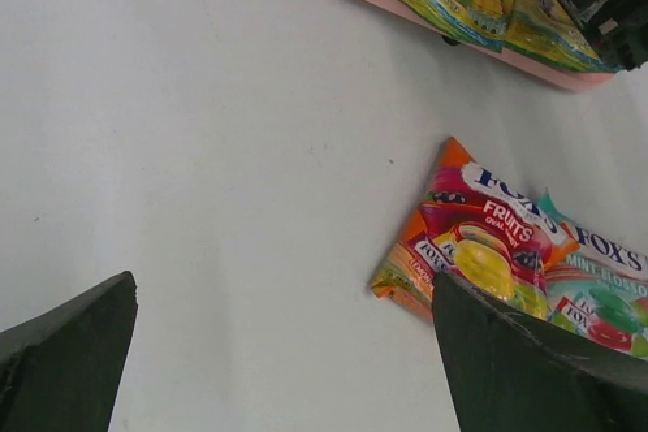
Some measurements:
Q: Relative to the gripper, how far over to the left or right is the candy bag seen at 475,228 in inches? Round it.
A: 5 inches to the right
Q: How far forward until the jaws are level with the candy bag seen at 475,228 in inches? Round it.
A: 6 inches
